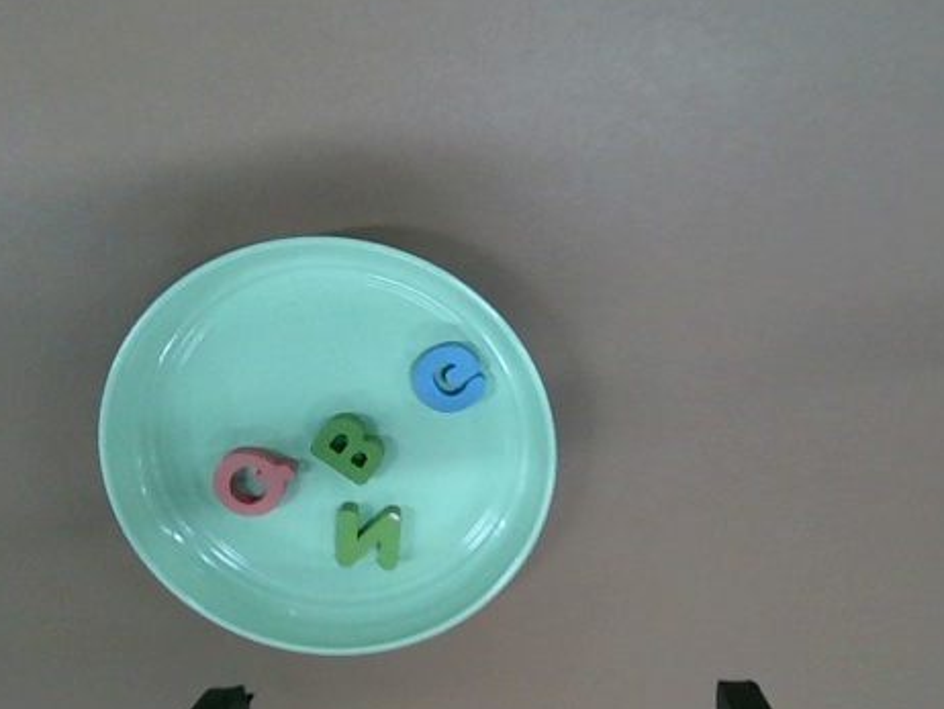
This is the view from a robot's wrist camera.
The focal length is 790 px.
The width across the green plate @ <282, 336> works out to 196 millimeters.
